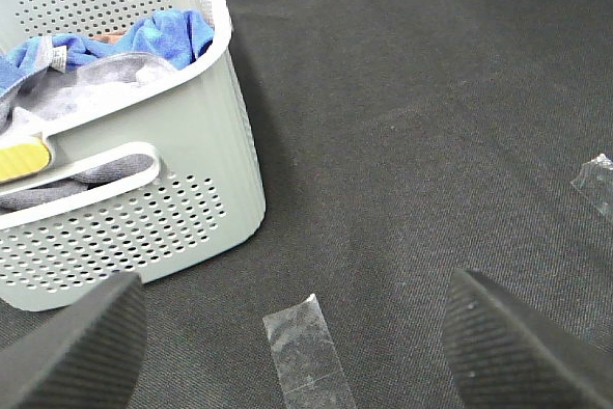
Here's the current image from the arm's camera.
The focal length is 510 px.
Operator: Could you say whether the grey perforated basket at (141, 226) or the grey towel at (86, 88) is closer to the end effector tips?
Robot: The grey perforated basket.
Operator: What is the Euclidean distance from the gripper fingertips to the bright blue cloth at (172, 37)?
Robot: 444 millimetres.
